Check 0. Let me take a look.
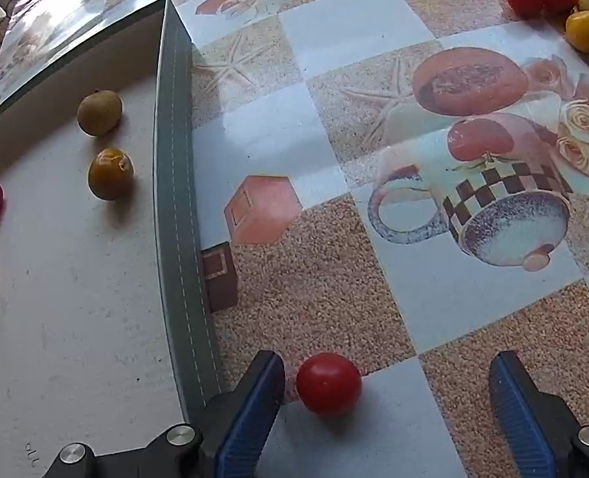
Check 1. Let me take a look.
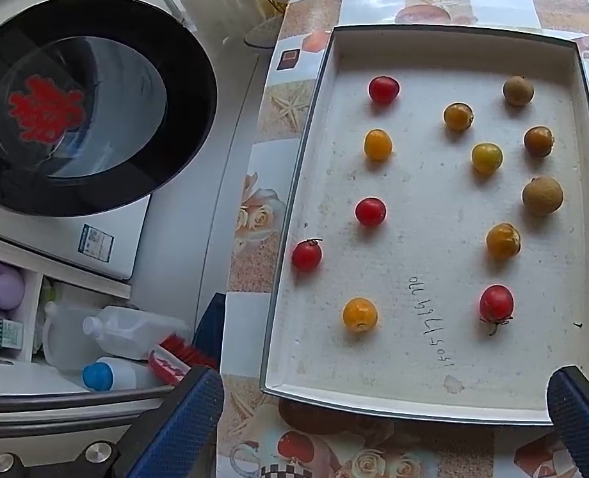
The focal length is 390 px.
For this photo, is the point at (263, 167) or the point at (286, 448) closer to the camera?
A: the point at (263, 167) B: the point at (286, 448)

B

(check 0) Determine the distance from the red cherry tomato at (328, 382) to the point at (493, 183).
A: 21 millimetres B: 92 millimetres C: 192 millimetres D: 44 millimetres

B

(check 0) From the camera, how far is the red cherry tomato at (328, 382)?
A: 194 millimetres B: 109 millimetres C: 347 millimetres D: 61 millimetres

B

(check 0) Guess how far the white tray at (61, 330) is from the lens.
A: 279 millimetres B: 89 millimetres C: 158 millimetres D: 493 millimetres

C

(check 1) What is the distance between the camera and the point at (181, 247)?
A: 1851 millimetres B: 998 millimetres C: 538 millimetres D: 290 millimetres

B

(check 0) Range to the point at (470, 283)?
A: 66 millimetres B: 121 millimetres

B

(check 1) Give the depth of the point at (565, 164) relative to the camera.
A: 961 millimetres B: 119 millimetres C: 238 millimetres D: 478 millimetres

C

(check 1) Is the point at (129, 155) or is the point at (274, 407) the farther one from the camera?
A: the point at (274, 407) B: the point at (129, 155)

B

